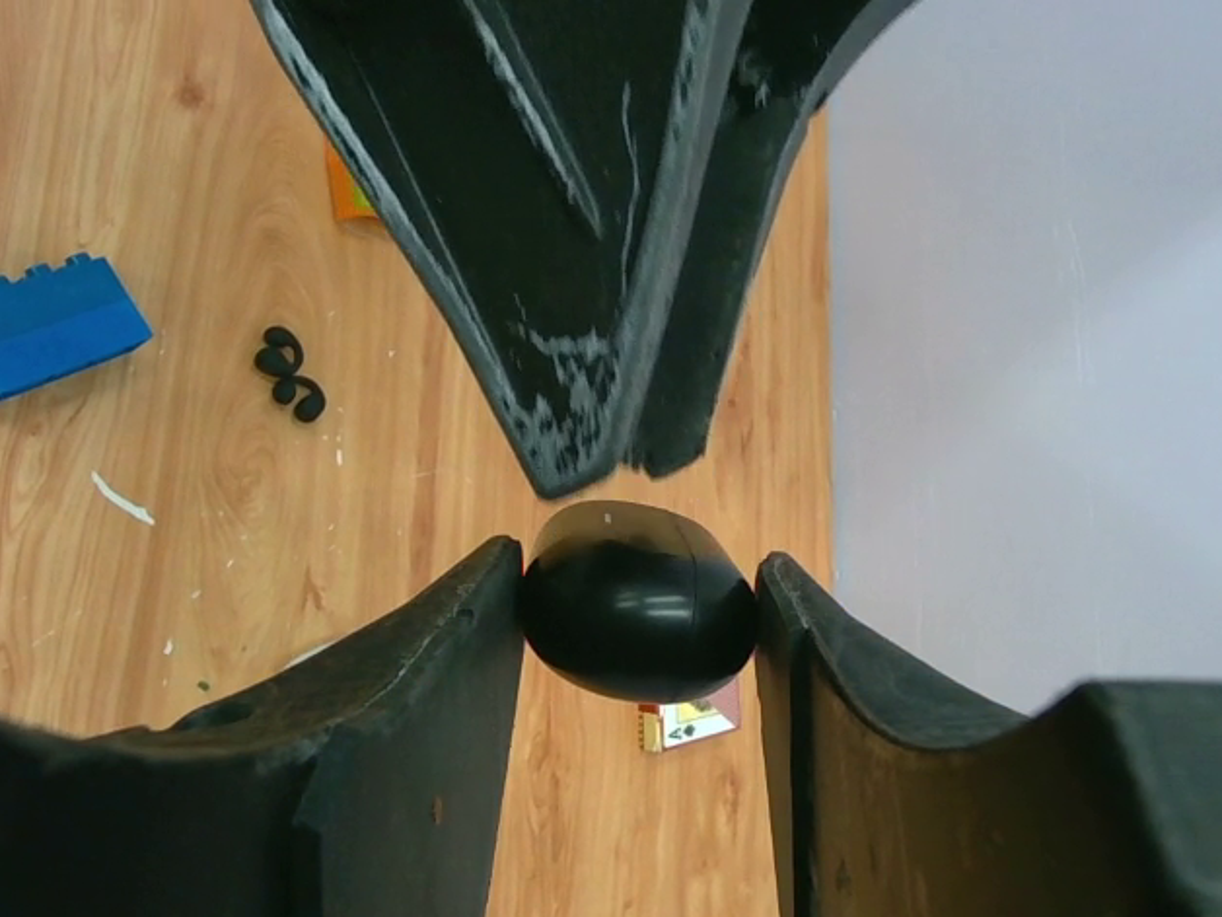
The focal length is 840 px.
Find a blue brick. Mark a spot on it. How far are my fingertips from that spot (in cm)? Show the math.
Where the fingertips would meet: at (639, 564), depth: about 14.9 cm
Blue brick: at (24, 331), depth: about 33.4 cm
Forward = object depth - fingertip depth = 33.4 - 14.9 = 18.5 cm
Right of the fingertips: about -25.6 cm
Down from the fingertips: about -7.1 cm
Straight-line distance = sqrt(forward^2 + right^2 + down^2) = sqrt(18.5^2 + (-25.6)^2 + (-7.1)^2) = 32.4 cm
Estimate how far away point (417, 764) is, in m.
0.084
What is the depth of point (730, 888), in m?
0.651
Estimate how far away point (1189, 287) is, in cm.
63.0
